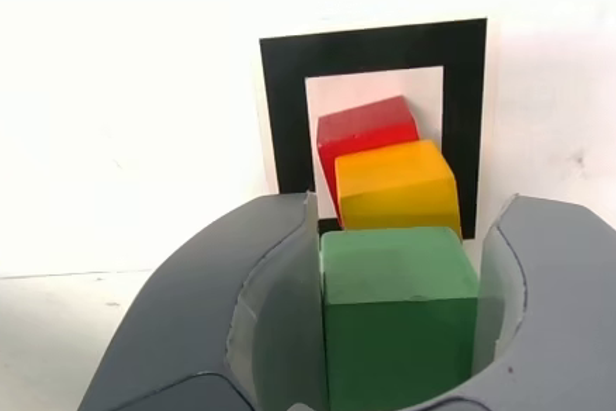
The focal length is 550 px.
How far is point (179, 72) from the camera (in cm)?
24.5
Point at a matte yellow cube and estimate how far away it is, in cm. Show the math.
Location: (393, 186)
Edges: (338, 197), (454, 187)
Size in pixels = √((454 - 338)² + (197 - 187)²) = 116 px
Actual size ≈ 4.0 cm
Distance from the camera = focal length × actual size / size in pixels = 550 × 4.0 / 116 = 19.0 cm
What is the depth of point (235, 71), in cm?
24.4
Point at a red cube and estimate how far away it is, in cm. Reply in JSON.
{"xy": [380, 123], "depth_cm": 22.4}
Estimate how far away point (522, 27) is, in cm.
23.4
